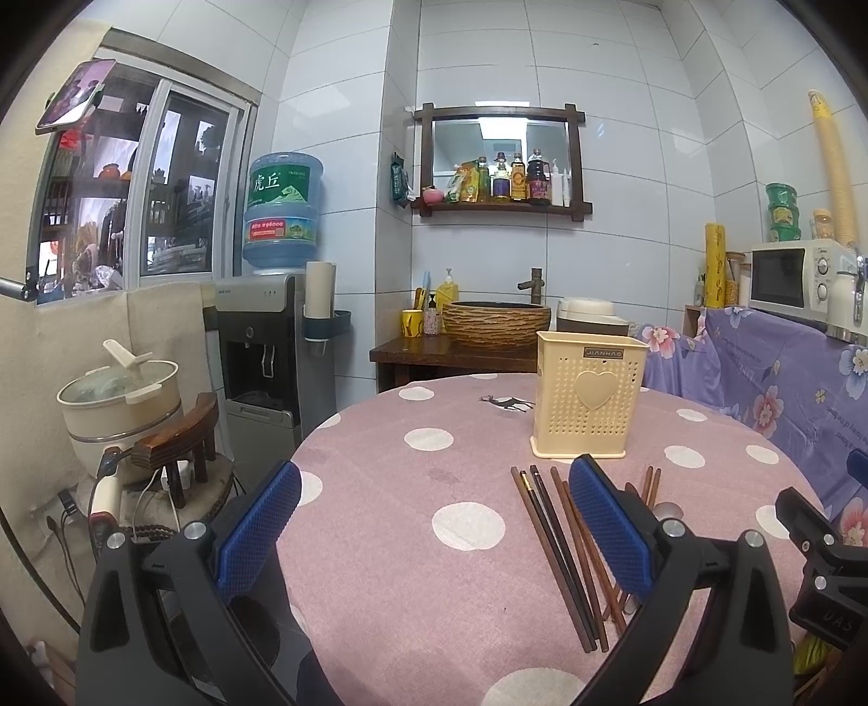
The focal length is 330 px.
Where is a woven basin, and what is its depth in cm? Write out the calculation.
Pixel: (483, 325)
Opposite edges: (496, 347), (497, 302)
Span in the image = sqrt((497 - 496)^2 + (347 - 302)^2) = 45 px
Physical span: about 13.9 cm
Distance = focal length * physical span / span in the image = 330 * 13.9 / 45 = 101.9 cm
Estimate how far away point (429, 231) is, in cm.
138.7
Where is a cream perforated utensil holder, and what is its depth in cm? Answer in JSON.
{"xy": [589, 376], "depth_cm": 36.9}
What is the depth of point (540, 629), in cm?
16.4
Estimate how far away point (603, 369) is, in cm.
36.5
